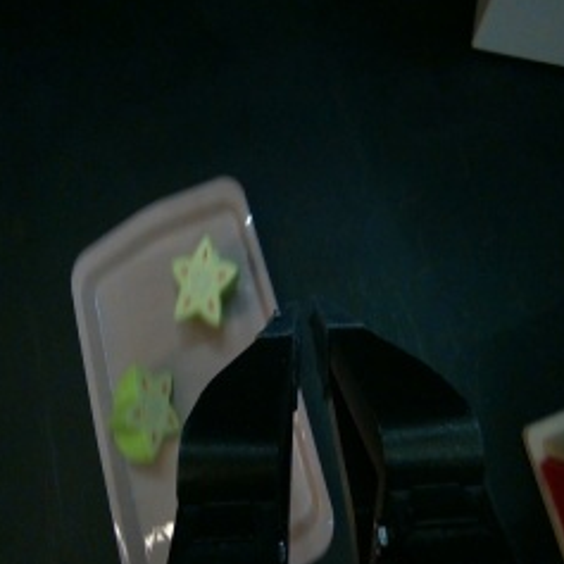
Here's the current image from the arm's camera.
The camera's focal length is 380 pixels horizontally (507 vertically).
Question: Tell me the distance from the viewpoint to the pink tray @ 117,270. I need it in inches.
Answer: 11.7 inches

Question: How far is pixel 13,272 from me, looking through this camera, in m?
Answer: 0.313 metres

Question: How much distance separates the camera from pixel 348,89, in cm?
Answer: 29.9 centimetres

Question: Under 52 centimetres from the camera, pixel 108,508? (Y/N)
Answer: Y

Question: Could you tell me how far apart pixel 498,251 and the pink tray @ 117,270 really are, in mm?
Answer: 287 millimetres

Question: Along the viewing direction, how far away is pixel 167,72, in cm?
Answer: 32.5 centimetres

